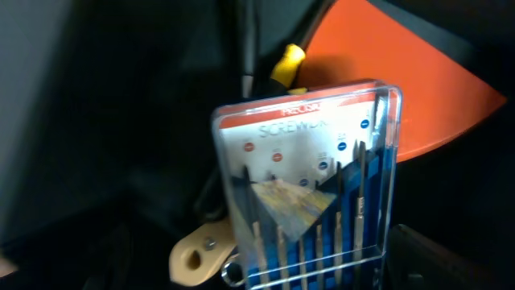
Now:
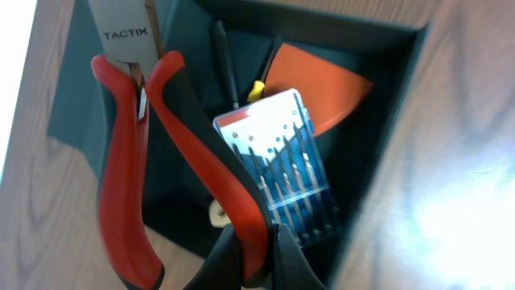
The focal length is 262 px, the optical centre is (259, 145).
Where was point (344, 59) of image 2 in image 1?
[445, 42]
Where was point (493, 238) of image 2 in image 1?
out of view
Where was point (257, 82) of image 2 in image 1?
[292, 47]
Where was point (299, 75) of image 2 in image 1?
[372, 51]
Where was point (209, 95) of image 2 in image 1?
[199, 48]
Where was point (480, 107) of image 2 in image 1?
out of view
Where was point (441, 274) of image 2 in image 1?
out of view
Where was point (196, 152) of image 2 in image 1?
moved
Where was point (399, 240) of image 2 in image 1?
out of view
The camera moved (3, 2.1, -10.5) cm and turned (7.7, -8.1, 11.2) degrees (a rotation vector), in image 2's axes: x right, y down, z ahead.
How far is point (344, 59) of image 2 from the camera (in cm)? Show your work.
In image 1: (445, 42)
Lens distortion: small
With the camera's turn undone = (445, 42) rotated by (-7.7, 8.1, -11.2) degrees = (472, 33)
Parallax in x = 472 - 344 = 128 px
Pixels from centre = 472 - 259 = 213 px
Depth = (focal length · move right - pixels from centre · move ahead) / parallax = (262 · 3 - 213 · (-10.5)) / 128 = (786 - (-2236.5)) / 128 = 3022.5 / 128 = 23.6 cm
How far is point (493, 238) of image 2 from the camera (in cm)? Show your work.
In image 1: out of view, so can't triangulate
Depth ≈ 20.1 cm
